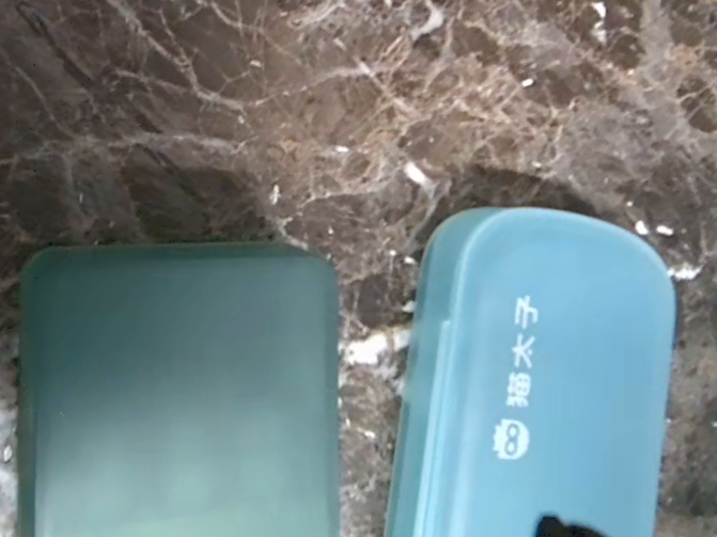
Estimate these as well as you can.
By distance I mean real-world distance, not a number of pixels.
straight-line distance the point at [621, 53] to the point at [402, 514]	14.5 centimeters.
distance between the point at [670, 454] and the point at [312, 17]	16.9 centimeters.
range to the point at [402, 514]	20.2 centimeters.
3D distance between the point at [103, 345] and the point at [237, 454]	3.6 centimeters.
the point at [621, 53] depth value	24.0 centimeters.
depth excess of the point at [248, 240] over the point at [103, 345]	2.7 centimeters.
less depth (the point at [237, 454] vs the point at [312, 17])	The point at [237, 454].
